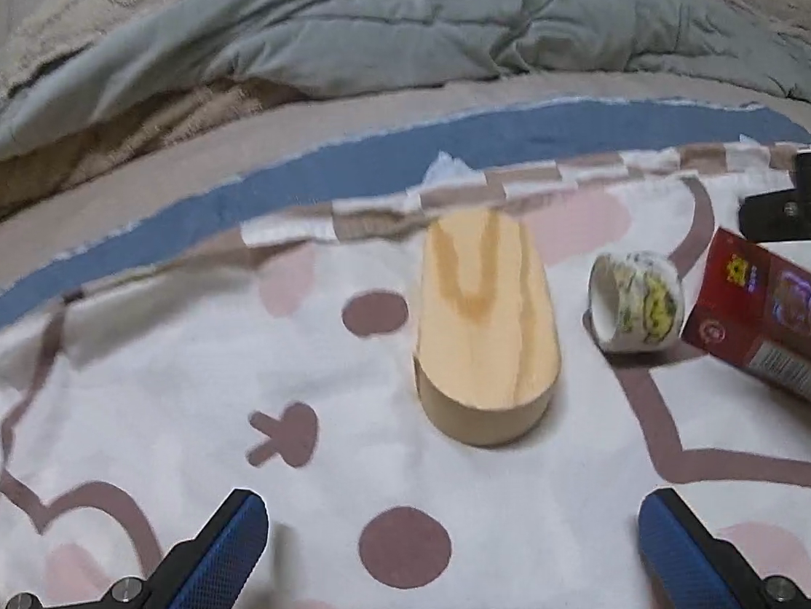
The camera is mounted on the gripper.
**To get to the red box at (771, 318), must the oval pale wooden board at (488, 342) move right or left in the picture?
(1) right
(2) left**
(1)

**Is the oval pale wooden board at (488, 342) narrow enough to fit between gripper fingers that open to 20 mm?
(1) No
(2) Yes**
(1)

